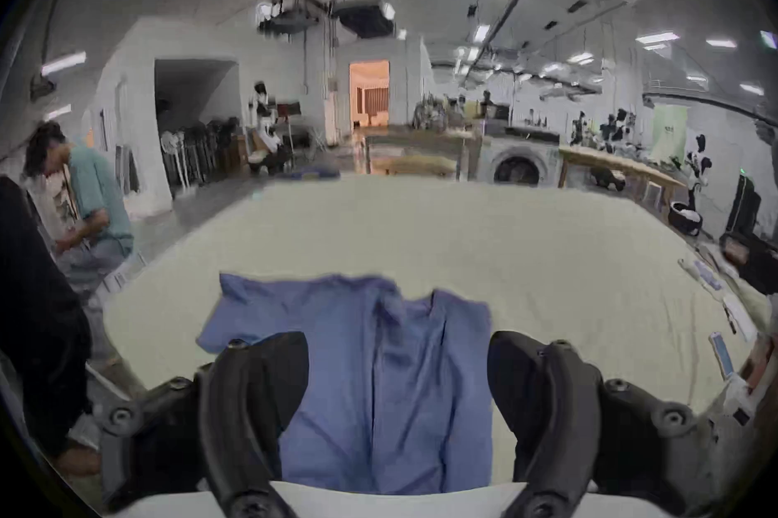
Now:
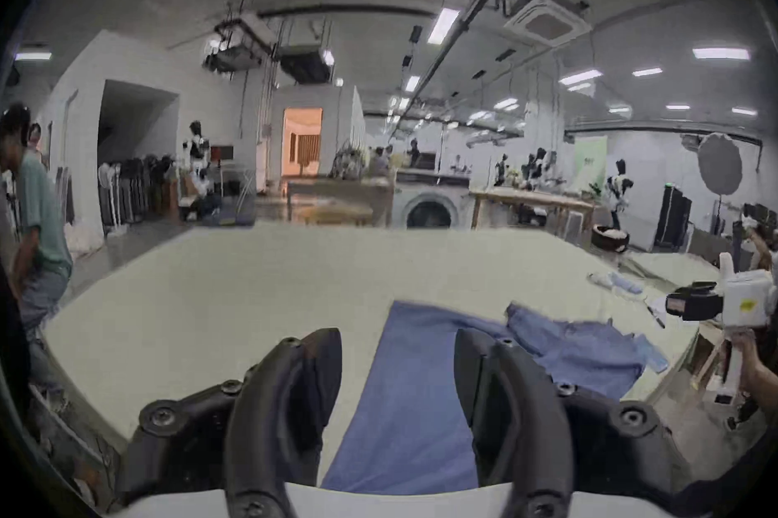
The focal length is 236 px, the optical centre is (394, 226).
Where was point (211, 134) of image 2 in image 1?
[276, 92]
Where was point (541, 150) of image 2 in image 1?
[621, 112]
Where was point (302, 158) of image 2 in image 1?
[370, 109]
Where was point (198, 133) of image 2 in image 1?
[263, 92]
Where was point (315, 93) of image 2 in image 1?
[379, 46]
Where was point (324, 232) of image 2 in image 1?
[418, 186]
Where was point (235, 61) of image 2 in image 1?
[291, 23]
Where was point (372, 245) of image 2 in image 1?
[473, 202]
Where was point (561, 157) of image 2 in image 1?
[641, 121]
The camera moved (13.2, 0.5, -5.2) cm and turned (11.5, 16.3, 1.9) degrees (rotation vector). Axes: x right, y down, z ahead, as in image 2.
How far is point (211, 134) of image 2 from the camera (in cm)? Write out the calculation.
Match in image 1: (276, 92)
Lens distortion: too large to triangulate
Depth by eye: about 410.8 cm
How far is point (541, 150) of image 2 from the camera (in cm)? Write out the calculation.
Match in image 1: (621, 112)
Lens distortion: too large to triangulate
Depth by eye: about 398.8 cm
